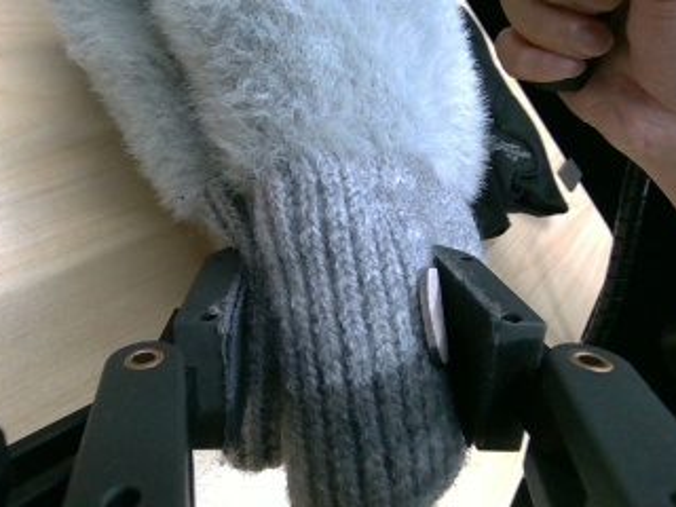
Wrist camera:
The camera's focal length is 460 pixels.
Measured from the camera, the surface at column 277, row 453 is 8.5 cm away.
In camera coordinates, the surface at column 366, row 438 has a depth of 7.5 cm.
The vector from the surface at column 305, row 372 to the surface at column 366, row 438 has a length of 1.4 cm.
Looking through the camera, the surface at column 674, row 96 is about 19.9 cm away.
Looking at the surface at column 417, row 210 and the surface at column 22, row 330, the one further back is the surface at column 22, row 330.
